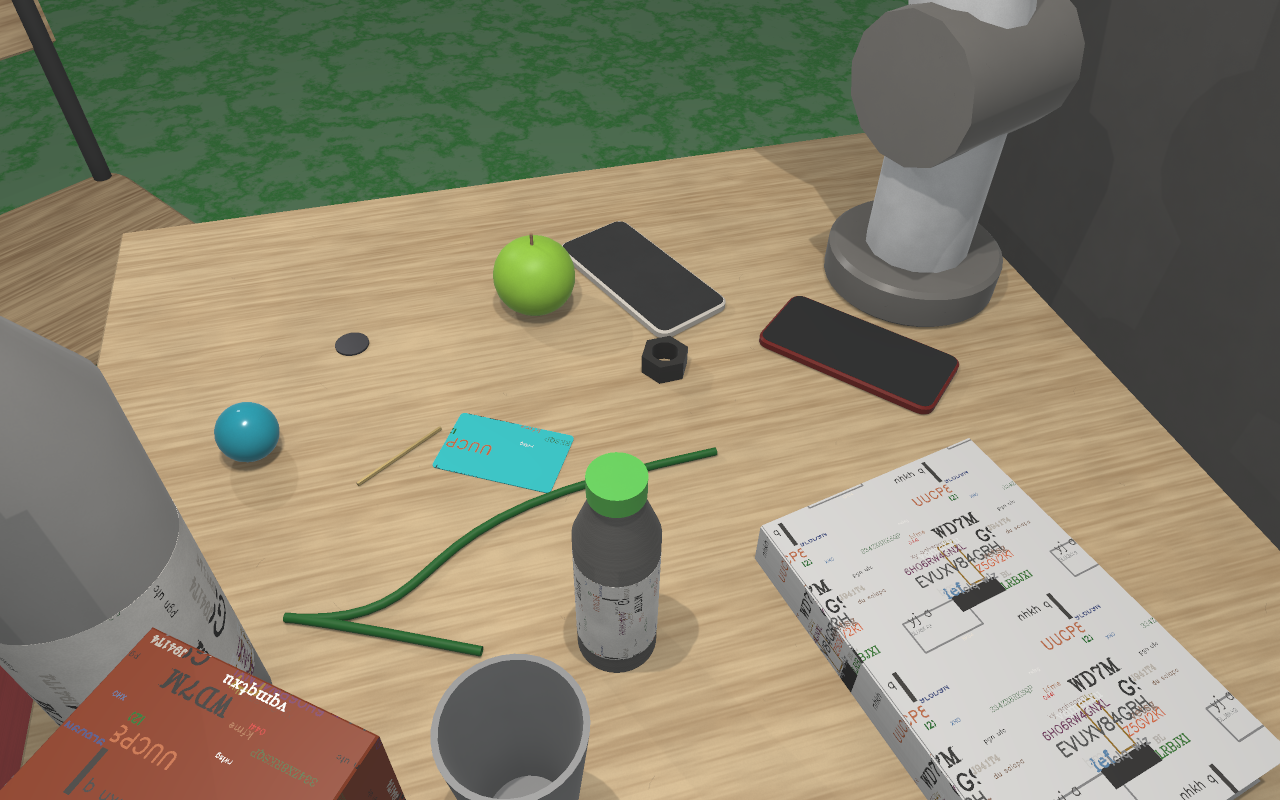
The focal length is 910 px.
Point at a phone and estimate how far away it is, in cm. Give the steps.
Pixel: (860, 354)
Opposite edges: (775, 316), (945, 389)
Size in pixels = √((945 - 775)² + (389 - 316)²) = 185 px
True size ≈ 14.2 cm
Depth = focal length × true size / size in pixels = 910 × 14.2 / 185 = 69.8 cm
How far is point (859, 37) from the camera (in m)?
3.060
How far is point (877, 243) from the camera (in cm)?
74.0
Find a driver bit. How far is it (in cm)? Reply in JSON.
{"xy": [398, 456], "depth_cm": 62.7}
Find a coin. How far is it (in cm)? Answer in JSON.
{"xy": [352, 344], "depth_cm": 70.8}
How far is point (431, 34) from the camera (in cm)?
301.8
